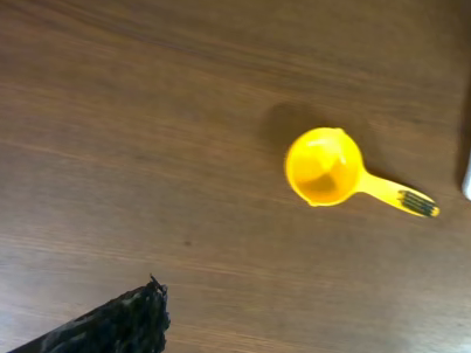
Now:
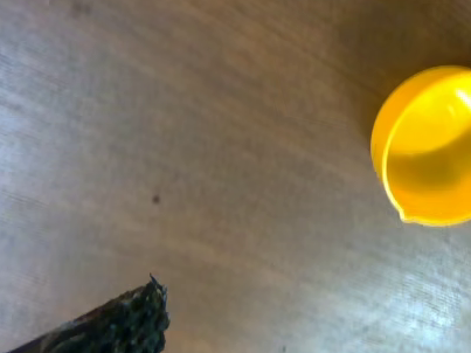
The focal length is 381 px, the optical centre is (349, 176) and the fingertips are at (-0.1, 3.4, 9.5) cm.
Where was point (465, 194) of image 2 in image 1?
[342, 187]
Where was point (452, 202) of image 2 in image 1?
[337, 194]
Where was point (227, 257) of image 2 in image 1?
[233, 267]
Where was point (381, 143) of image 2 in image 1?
[289, 175]
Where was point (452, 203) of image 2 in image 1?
[337, 194]
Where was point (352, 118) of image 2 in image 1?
[278, 171]
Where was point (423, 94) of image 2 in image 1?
[296, 144]
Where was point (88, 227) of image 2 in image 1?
[154, 269]
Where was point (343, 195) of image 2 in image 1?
[285, 213]
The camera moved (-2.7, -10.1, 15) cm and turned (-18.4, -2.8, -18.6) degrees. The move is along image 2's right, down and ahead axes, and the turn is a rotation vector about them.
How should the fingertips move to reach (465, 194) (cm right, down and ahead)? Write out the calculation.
Same point in image 1: (342, 187)
Lens distortion: small
Without the rotation = (342, 187) rotated by (18.4, 2.8, 18.6) degrees = (378, 64)
Disparity in y = 64 - 194 = -130 px
Pixels from centre = 64 - 176 = -112 px
Depth = (focal length · move down - pixels from centre · move ahead) / disparity = (381 · (-10.1) - (-112) · 15) / (-130) = (-3848.1 - (-1680)) / (-130) = -2168.1 / (-130) = 16.7 cm
Right of the camera = (x - centre x) · depth / focal length = (465 - 349) · 16.7 / 381 = 5.1 cm
Down from the camera = (y - centre y) · depth / focal length = (194 - 176) · 16.7 / 381 = 0.8 cm
Offset = (right, down, depth) - fingertips = (5.1, 0.8, 16.7) - (-0.1, 3.4, 9.5) = (5.2, -2.6, 7.2) cm
Would closing now pinch that exact spot? no
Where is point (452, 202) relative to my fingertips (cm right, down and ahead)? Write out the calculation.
Same point in image 1: (337, 194)
Lens distortion: small
Without the rotation = (337, 194) rotated by (18.4, 2.8, 18.6) degrees = (370, 69)
Disparity in y = 69 - 202 = -133 px
Pixels from centre = 69 - 176 = -107 px
Depth = (focal length · move down - pixels from centre · move ahead) / disparity = (381 · (-10.1) - (-107) · 15) / (-133) = (-3848.1 - (-1605)) / (-133) = -2243.1 / (-133) = 16.9 cm
Right of the camera = (x - centre x) · depth / focal length = (452 - 349) · 16.9 / 381 = 4.6 cm
Down from the camera = (y - centre y) · depth / focal length = (202 - 176) · 16.9 / 381 = 1.2 cm
Offset = (right, down, depth) - fingertips = (4.6, 1.2, 16.9) - (-0.1, 3.4, 9.5) = (4.7, -2.2, 7.4) cm
Would closing now pinch that exact spot? no
